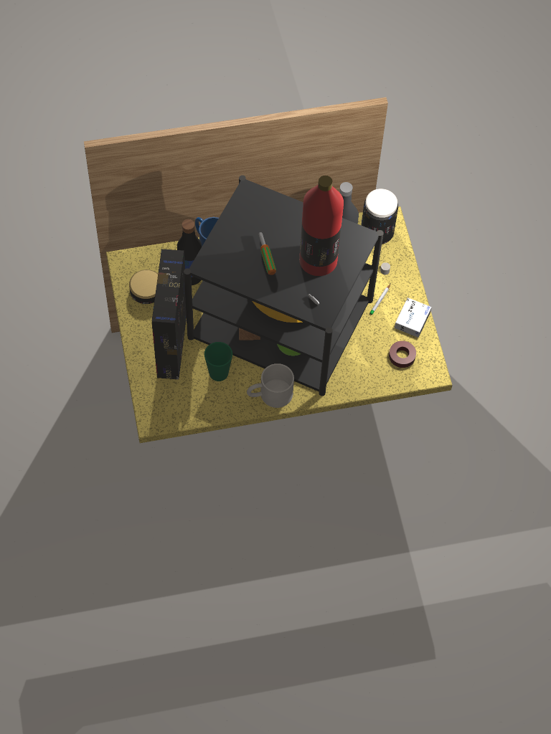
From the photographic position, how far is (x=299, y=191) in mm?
4196

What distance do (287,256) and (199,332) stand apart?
0.363m

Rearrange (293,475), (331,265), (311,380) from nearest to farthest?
(331,265), (311,380), (293,475)

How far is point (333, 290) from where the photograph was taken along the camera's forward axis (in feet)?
11.292

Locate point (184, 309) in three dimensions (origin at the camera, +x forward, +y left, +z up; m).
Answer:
(3.677, 0.221, 0.141)

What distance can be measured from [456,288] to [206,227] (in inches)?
48.59

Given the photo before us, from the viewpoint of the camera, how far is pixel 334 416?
4.545 meters

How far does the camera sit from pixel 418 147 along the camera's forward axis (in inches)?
198.10

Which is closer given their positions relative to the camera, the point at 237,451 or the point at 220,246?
the point at 220,246

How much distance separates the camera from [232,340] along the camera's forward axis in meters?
3.712

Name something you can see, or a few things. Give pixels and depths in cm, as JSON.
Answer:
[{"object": "box", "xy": [412, 317], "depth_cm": 373.6}]

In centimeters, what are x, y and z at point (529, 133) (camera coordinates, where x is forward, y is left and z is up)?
(507.0, -85.4, 78.4)

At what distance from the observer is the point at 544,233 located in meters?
4.879

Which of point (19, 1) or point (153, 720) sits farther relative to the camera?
point (19, 1)

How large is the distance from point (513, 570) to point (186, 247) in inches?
55.79

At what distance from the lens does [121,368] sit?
15.113 feet

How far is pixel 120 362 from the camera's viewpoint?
4617 millimetres

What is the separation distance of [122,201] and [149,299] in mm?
437
